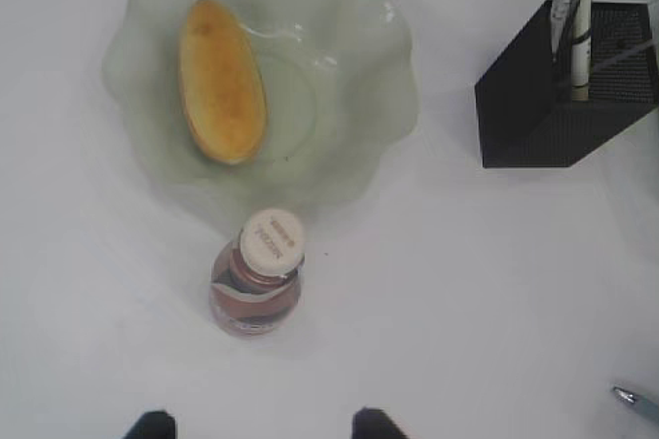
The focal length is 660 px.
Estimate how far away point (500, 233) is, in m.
0.504
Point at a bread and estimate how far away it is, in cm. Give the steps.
Pixel: (221, 79)
Endpoints: (180, 90), (258, 73)
Apparent size = √((258 − 180)² + (90 − 73)²) = 80 px
Actual size ≈ 5.5 cm
Distance = focal length × actual size ÷ apparent size = 660 × 5.5 ÷ 80 = 45.4 cm
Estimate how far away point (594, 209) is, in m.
0.515
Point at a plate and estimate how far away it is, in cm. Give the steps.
Pixel: (365, 106)
Endpoints: (119, 110), (417, 110)
Apparent size = 417 − 119 = 298 px
Actual size ≈ 20.6 cm
Distance = focal length × actual size ÷ apparent size = 660 × 20.6 ÷ 298 = 45.6 cm
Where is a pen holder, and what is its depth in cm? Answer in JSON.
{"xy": [552, 113], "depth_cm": 42.8}
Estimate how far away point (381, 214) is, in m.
0.499
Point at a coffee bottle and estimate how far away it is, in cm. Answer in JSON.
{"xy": [258, 269], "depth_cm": 32.2}
